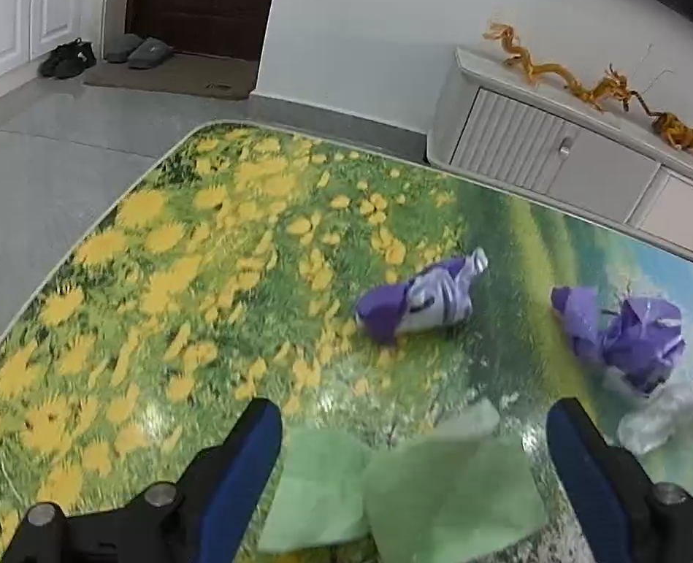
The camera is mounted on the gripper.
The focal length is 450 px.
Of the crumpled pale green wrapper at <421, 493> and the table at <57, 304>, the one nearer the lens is the crumpled pale green wrapper.
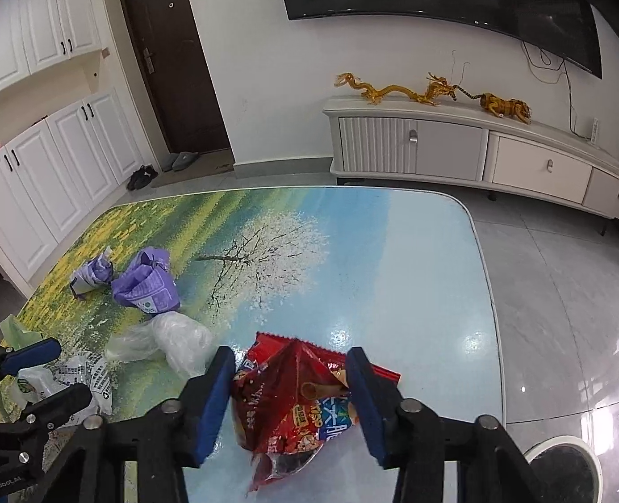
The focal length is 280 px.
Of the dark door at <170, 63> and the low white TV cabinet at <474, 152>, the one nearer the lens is the low white TV cabinet.
